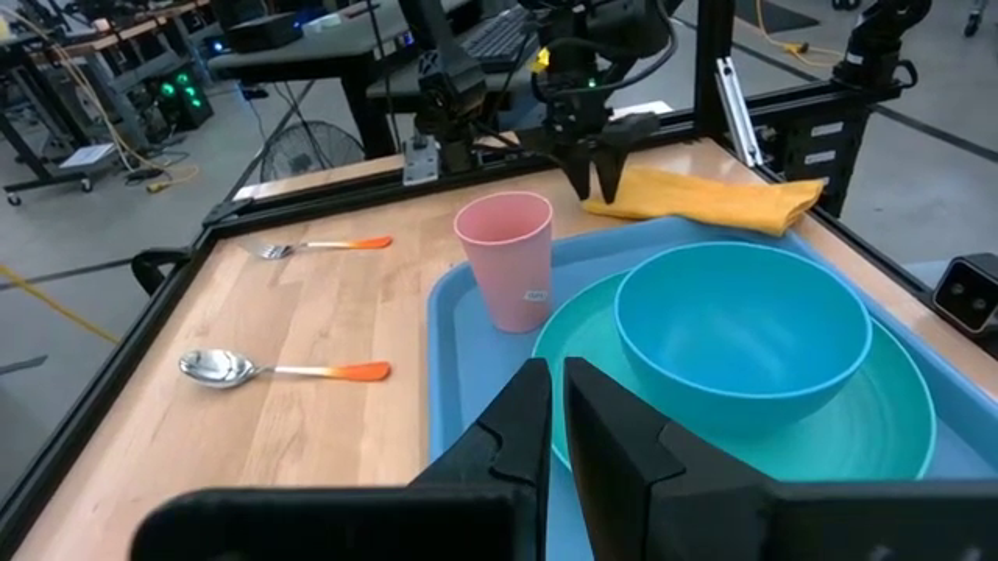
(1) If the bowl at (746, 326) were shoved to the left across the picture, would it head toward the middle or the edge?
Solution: The middle.
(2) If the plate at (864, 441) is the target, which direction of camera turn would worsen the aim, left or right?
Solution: Left.
